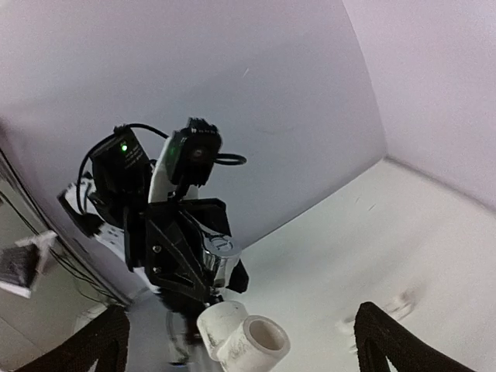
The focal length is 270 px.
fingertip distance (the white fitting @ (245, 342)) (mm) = 62
